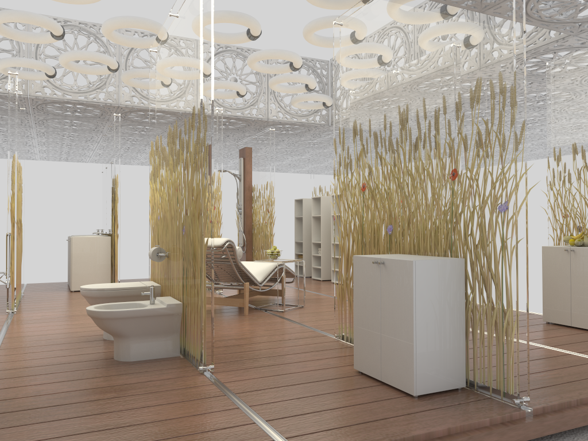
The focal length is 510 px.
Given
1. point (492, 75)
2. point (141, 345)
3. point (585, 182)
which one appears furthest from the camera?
point (585, 182)

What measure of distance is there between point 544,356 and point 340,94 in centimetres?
245

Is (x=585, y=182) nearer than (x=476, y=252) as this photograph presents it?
No

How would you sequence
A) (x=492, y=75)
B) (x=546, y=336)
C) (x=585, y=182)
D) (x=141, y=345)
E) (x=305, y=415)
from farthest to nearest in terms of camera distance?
1. (x=585, y=182)
2. (x=546, y=336)
3. (x=141, y=345)
4. (x=492, y=75)
5. (x=305, y=415)

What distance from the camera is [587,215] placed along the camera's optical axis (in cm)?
483

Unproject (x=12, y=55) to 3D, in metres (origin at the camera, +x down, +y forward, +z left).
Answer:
(-2.33, 7.19, 3.97)

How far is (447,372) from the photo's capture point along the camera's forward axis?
2.76m

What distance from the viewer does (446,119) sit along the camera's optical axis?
9.79 feet

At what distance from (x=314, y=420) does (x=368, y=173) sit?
1.90m

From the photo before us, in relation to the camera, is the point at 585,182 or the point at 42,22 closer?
the point at 585,182

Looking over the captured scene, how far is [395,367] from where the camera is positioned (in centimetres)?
282

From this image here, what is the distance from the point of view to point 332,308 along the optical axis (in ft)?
18.9

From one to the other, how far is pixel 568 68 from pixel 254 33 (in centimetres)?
320

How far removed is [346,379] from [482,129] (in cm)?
162

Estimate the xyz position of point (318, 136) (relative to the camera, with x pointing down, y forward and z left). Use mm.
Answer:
(-1712, 10434, -512)

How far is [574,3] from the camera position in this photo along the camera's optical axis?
4.29m

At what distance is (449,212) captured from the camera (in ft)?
9.69

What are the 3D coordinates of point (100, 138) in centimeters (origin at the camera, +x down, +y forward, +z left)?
(-170, 1055, 400)

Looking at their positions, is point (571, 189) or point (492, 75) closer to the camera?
point (492, 75)

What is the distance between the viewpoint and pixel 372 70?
3.67m

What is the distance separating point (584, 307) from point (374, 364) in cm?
254

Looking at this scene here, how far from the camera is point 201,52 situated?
3184 millimetres

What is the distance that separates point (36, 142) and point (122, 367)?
30.4 ft
